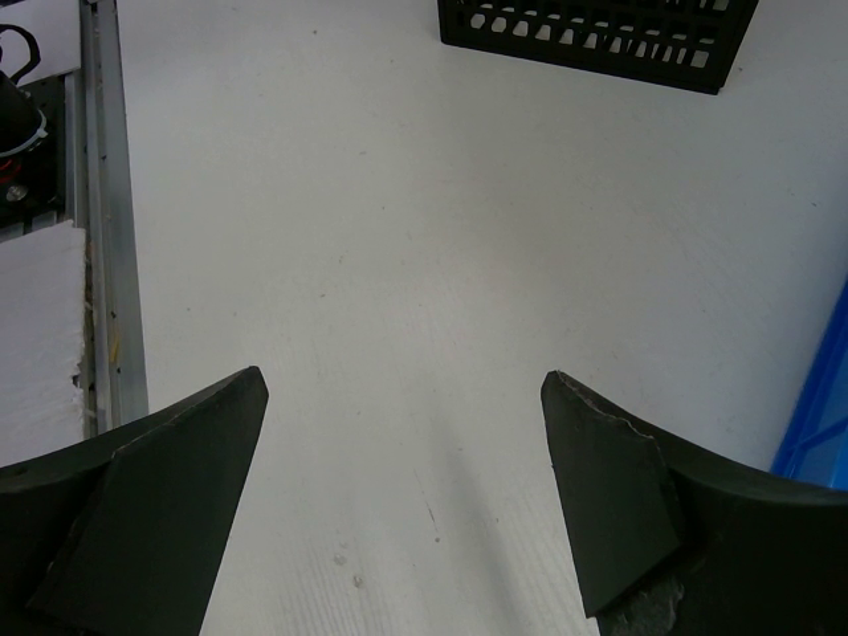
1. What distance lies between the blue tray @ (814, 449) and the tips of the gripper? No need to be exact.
approx. 0.23 m
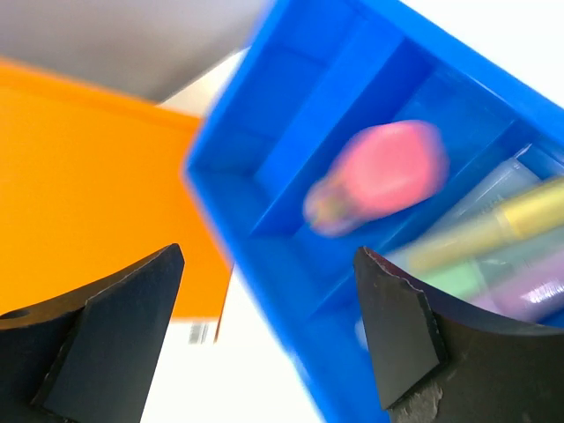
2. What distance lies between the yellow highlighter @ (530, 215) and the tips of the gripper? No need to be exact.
approx. 0.16 m
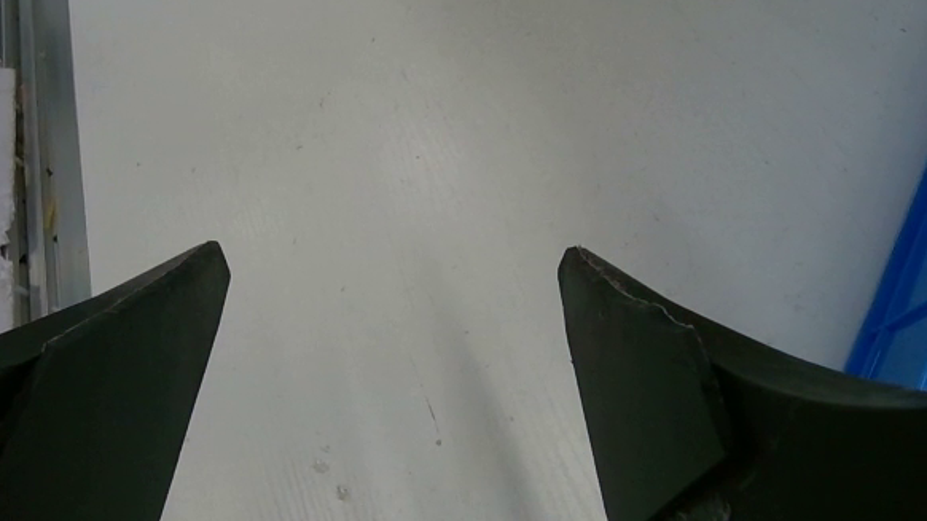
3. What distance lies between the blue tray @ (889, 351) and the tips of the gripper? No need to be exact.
approx. 0.22 m
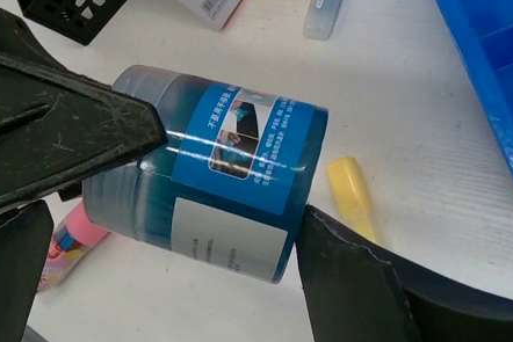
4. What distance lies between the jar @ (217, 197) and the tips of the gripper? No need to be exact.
approx. 0.02 m
